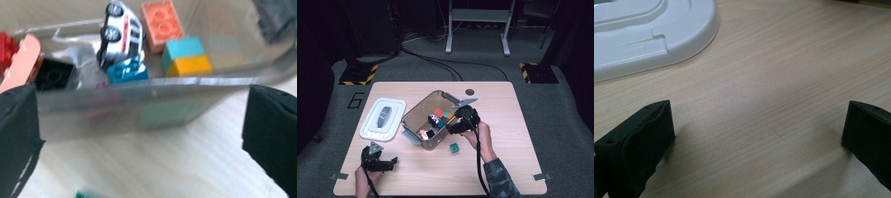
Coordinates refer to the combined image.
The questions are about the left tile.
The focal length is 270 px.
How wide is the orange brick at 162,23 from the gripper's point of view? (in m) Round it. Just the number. 0.03
